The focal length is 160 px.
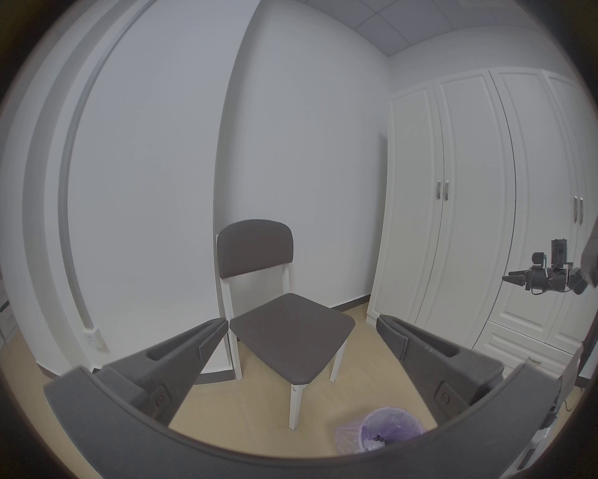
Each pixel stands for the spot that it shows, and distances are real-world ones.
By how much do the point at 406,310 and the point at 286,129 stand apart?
1366 millimetres

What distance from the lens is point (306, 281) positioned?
1.103 metres

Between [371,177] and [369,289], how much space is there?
105.0 cm

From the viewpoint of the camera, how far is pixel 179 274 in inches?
19.33

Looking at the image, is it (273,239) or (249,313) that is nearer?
(249,313)

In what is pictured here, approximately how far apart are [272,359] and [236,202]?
2.348 ft

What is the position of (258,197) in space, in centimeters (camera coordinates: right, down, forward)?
(-21.6, -23.6, 84.4)

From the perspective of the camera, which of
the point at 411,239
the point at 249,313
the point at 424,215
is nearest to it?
the point at 249,313

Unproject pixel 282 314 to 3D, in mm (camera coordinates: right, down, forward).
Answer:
(-64, 300, 622)

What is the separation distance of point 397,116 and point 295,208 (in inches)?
38.60

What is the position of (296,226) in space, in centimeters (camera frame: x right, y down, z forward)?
(-1.2, -9.0, 98.6)

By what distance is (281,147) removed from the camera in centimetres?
84.3

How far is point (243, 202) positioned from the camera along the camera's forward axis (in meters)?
0.813

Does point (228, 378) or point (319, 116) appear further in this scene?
point (319, 116)

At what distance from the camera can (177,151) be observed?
16.33 inches

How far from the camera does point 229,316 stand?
22.35 inches

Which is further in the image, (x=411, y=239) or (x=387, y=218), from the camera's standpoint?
(x=387, y=218)

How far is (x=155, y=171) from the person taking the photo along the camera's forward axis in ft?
1.293

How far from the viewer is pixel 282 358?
1.333 feet

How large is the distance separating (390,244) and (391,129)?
818mm

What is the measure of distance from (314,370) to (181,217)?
0.623 metres

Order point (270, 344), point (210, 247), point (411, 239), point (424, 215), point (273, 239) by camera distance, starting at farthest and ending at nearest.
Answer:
1. point (411, 239)
2. point (424, 215)
3. point (273, 239)
4. point (210, 247)
5. point (270, 344)

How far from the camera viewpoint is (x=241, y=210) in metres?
0.818
